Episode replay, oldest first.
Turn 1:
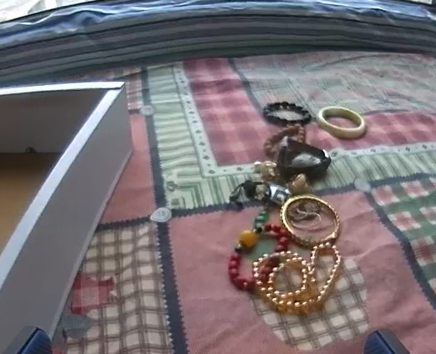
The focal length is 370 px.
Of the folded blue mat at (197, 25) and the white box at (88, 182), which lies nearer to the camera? The white box.
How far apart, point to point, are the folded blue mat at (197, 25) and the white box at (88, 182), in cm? 48.0 cm.
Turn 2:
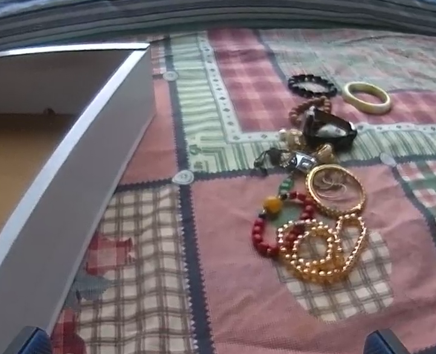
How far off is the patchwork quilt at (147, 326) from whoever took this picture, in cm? 26.2 cm.
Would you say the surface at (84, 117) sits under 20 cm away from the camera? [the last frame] No.
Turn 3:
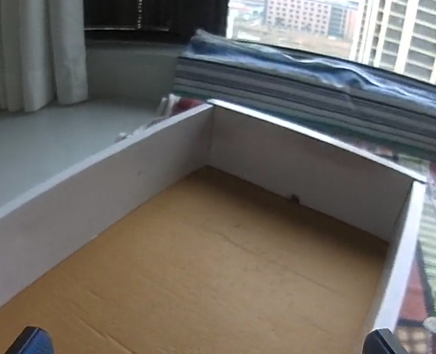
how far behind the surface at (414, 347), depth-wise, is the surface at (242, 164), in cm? 22.7 cm.
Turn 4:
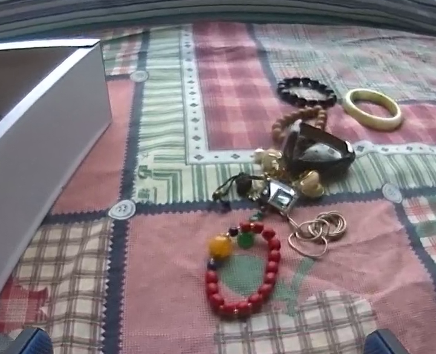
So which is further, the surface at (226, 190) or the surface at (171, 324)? The surface at (226, 190).
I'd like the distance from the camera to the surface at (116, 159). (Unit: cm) 35.8 cm.
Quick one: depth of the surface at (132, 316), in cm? 23.5 cm.
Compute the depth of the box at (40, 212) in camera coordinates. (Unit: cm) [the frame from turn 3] 31.5 cm.
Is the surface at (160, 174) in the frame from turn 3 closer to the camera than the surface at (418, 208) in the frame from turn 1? No.
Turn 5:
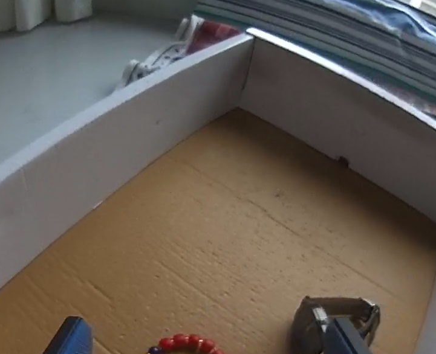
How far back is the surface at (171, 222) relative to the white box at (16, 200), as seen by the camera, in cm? 9.7 cm.
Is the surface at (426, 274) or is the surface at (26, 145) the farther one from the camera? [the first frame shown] The surface at (26, 145).
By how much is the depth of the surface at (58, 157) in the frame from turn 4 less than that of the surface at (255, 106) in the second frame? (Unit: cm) 19.7 cm.
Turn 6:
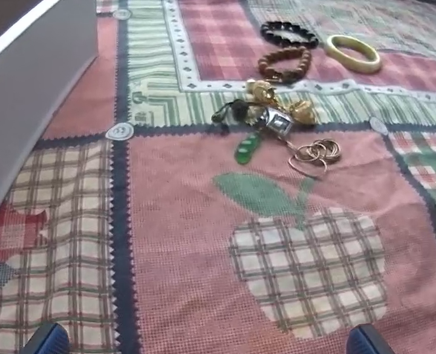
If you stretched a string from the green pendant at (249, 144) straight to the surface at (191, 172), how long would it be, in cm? 5.7 cm.
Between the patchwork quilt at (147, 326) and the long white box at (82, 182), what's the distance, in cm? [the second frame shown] 13.1 cm.
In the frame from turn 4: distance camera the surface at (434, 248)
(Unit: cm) 27.9 cm.
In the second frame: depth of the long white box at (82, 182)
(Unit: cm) 30.3 cm.
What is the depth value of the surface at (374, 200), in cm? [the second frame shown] 37.0 cm.
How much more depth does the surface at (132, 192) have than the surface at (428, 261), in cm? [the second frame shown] 6.8 cm.
